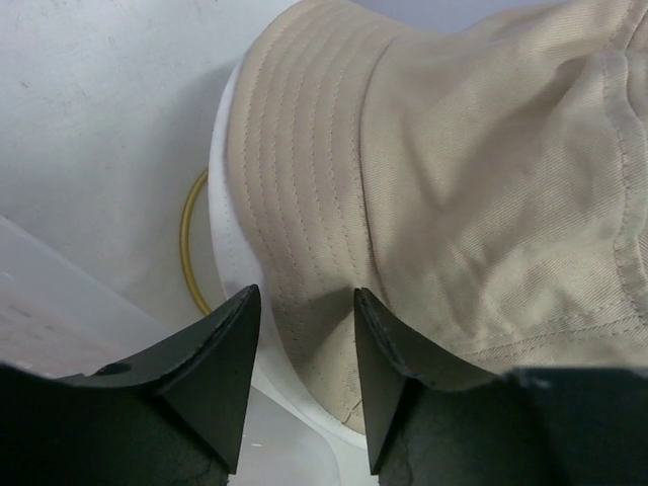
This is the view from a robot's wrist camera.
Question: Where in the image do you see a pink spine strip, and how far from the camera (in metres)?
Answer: Not found.

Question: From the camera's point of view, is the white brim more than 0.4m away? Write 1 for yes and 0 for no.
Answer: 0

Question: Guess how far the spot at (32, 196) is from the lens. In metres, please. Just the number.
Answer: 0.187

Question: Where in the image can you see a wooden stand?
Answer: Can't see any wooden stand.

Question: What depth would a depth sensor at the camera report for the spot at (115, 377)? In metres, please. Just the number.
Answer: 0.066

